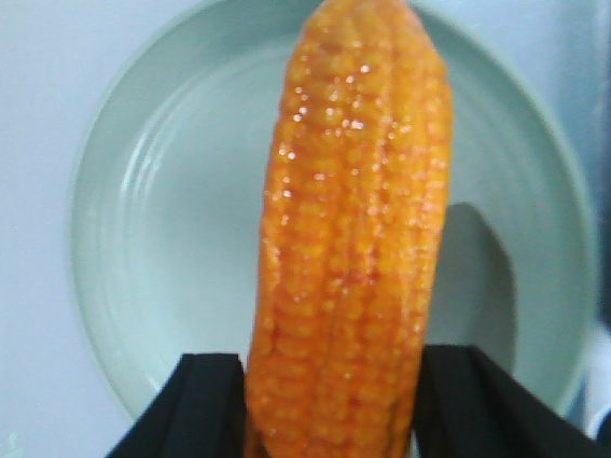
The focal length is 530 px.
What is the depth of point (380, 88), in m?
0.10
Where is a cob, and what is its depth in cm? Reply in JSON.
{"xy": [355, 196], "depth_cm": 9.9}
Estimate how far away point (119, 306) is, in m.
0.23
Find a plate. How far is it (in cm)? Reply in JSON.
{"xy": [172, 166], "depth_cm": 22.5}
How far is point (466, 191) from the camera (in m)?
0.19
